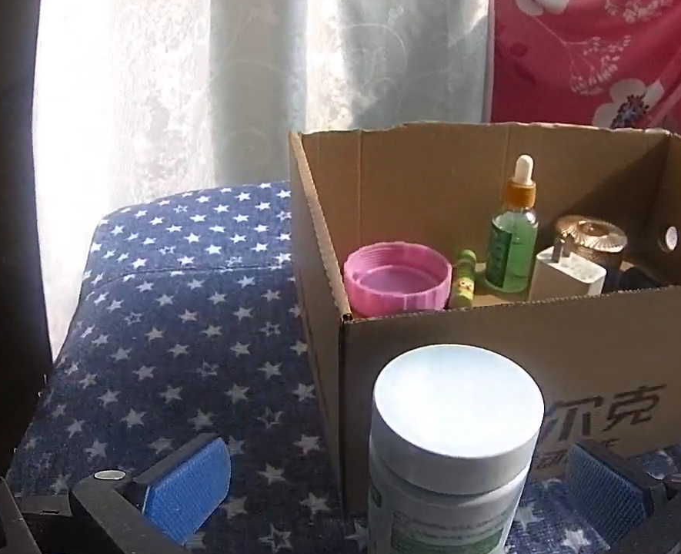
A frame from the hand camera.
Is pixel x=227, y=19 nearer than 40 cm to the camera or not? no
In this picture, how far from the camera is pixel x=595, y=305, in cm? 19.5 cm
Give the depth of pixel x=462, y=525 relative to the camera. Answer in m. 0.153 m
